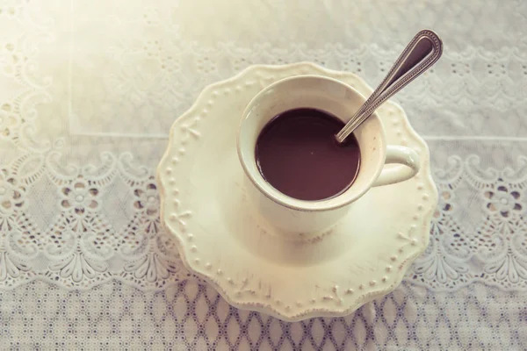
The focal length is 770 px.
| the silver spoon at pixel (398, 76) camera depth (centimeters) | 38.7 |
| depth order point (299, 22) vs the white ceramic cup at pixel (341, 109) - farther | point (299, 22) |
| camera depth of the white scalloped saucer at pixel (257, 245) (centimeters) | 43.2 |
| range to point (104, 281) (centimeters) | 45.6 |
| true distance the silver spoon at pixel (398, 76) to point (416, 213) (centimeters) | 9.0 |
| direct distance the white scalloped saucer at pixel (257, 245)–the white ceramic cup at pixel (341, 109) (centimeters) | 8.8 |
